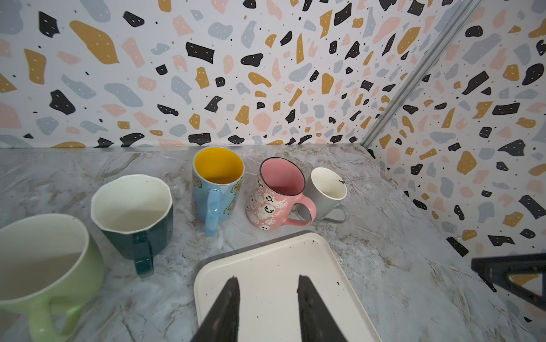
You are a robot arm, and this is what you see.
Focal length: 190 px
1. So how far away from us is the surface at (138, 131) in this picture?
43.2 centimeters
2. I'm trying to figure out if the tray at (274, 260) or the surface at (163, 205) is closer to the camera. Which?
the surface at (163, 205)
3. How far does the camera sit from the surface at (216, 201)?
28.4 centimeters
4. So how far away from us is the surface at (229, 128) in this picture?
52.4 centimeters
